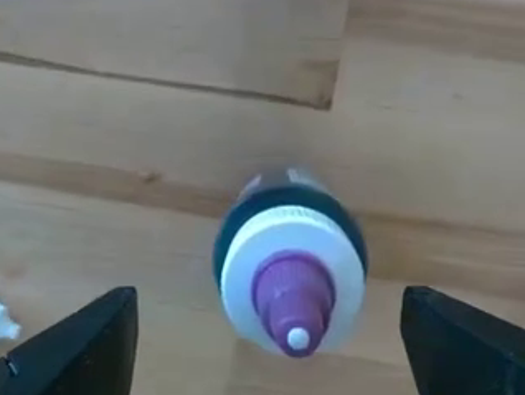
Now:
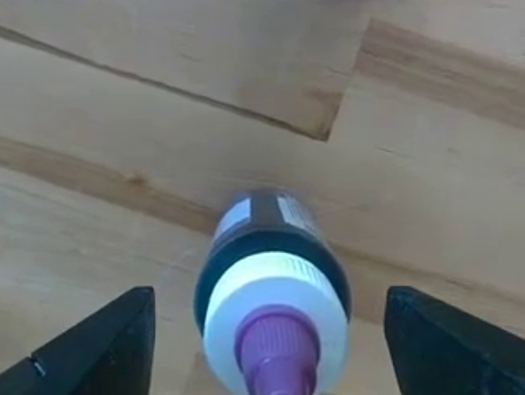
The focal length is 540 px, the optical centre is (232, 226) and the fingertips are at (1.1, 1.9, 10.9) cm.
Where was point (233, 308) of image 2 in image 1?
[245, 260]
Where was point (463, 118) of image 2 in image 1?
[461, 62]
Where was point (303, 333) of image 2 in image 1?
[316, 273]
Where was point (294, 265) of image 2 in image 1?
[301, 213]
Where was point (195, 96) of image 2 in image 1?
[193, 87]
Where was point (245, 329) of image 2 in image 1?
[258, 276]
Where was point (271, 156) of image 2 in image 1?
[276, 133]
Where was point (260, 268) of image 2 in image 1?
[267, 219]
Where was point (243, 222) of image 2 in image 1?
[252, 191]
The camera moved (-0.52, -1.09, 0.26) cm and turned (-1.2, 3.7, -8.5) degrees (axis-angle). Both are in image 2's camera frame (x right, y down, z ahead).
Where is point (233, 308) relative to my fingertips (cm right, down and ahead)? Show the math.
In image 1: (245, 260)
Lens distortion: small
With the camera's turn undone = (245, 260) rotated by (1.2, -3.7, 8.5) degrees = (206, 248)
Parallax in y = 248 - 308 = -60 px
Pixels from centre = 248 - 226 = 22 px
Depth = (focal length · move down - pixels from centre · move ahead) / parallax = (540 · (-1.09) - 22 · 0.26) / (-60) = (-588.6 - 5.72) / (-60) = -594.32 / (-60) = 9.9 cm
Right of the camera = (x - centre x) · depth / focal length = (233 - 232) · 9.9 / 540 = 0.0 cm
Down from the camera = (y - centre y) · depth / focal length = (308 - 226) · 9.9 / 540 = 1.5 cm
Offset = (right, down, depth) - fingertips = (0.0, 1.5, 9.9) - (1.1, 1.9, 10.9) = (-1.1, -0.4, -1.0) cm
Between the fingers? yes
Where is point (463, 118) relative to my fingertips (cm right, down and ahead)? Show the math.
In image 1: (461, 62)
Lens distortion: small
With the camera's turn undone = (461, 62) rotated by (1.2, -3.7, 8.5) degrees = (444, 87)
Parallax in y = 87 - 118 = -31 px
Pixels from centre = 87 - 226 = -139 px
Depth = (focal length · move down - pixels from centre · move ahead) / parallax = (540 · (-1.09) - (-139) · 0.26) / (-31) = (-588.6 - (-36.14)) / (-31) = -552.46 / (-31) = 17.8 cm
Right of the camera = (x - centre x) · depth / focal length = (463 - 232) · 17.8 / 540 = 7.6 cm
Down from the camera = (y - centre y) · depth / focal length = (118 - 226) · 17.8 / 540 = -3.6 cm
Offset = (right, down, depth) - fingertips = (7.6, -3.6, 17.8) - (1.1, 1.9, 10.9) = (6.5, -5.5, 6.9) cm
Between the fingers? no
